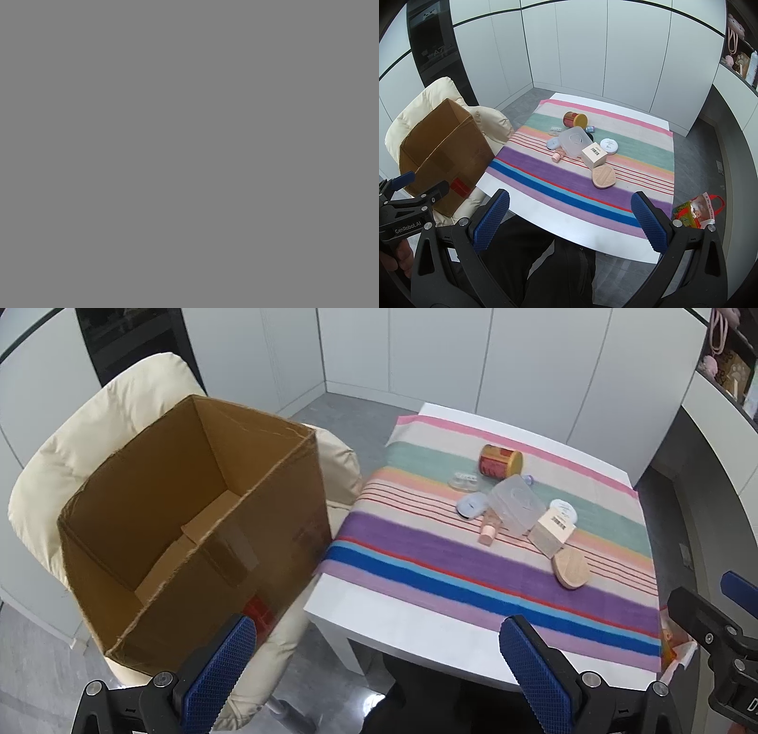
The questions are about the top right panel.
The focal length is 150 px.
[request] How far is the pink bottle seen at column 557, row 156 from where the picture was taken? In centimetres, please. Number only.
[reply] 40.8
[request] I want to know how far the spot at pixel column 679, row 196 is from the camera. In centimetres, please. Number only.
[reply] 73.7
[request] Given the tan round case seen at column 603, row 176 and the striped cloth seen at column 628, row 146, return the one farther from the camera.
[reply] striped cloth
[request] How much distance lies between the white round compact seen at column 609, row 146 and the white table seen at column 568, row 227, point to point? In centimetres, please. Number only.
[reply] 25.7
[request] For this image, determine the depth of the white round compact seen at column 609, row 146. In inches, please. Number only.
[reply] 16.8
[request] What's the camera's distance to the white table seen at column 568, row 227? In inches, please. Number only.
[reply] 11.9
